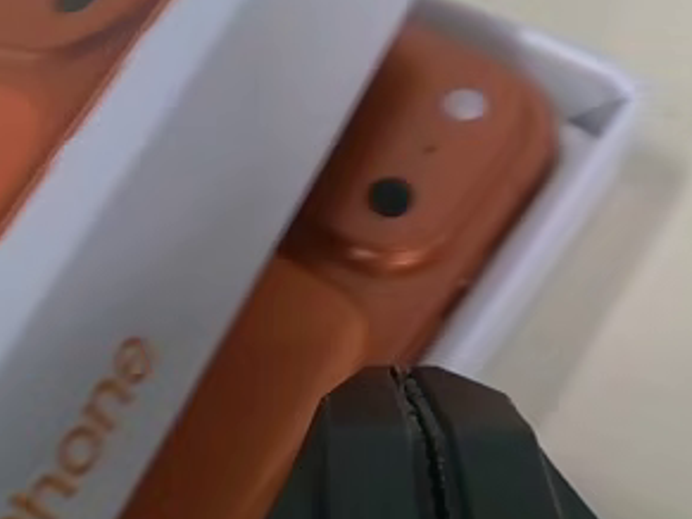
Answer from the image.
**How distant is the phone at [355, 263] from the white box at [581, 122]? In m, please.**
0.050 meters

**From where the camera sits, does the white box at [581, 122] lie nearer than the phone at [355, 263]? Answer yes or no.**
No

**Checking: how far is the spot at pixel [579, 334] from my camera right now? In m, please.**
0.140 meters

